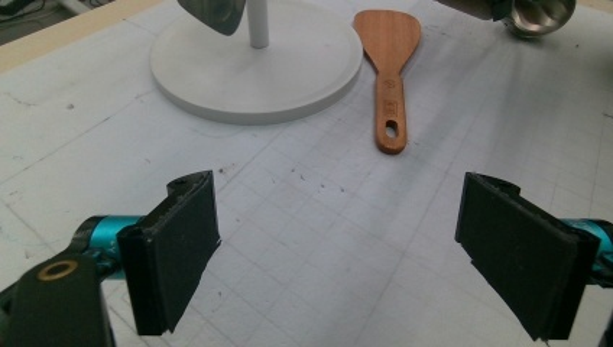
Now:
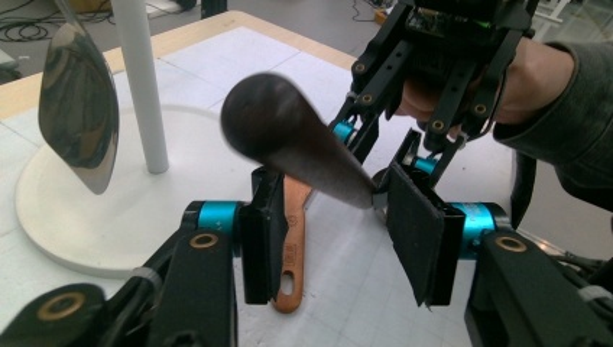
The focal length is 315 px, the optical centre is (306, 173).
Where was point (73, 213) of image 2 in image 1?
[195, 76]
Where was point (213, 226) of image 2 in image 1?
on the gripper
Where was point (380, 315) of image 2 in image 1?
[488, 162]
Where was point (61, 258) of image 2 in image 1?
[192, 105]
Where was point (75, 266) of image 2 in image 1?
[204, 112]
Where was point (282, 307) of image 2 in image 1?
[388, 147]
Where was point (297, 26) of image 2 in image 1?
out of view
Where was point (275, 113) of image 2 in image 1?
moved
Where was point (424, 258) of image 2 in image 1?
on the gripper
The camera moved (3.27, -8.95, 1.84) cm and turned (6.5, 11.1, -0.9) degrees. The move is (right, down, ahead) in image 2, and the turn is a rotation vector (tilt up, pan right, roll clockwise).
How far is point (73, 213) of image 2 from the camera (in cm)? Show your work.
Same point in image 1: (195, 76)
Lens distortion: small
Corrected for the turn = (195, 76) rotated by (-6.5, -11.1, 0.9) degrees = (126, 105)
Parallax in y = 105 − 213 = -108 px
Pixels from centre = 105 − 173 = -68 px
Depth = (focal length × move down − pixels from centre × move ahead) ÷ parallax = (315 × (-8.95) − (-68) × 1.84) ÷ (-108) = (-2819.25 − (-125.12)) ÷ (-108) = -2694.13 ÷ (-108) = 24.9 cm
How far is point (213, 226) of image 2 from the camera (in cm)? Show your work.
Same point in image 1: it moves with the camera, so can't triangulate
Estimated depth ≈ 7.8 cm
